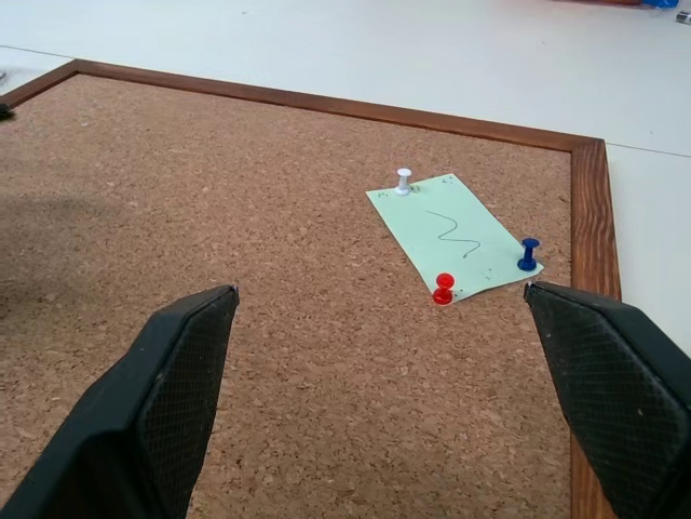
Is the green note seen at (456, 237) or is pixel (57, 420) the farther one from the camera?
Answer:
The green note seen at (456, 237).
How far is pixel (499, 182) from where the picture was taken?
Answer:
224 mm.
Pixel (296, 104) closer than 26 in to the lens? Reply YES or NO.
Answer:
YES.
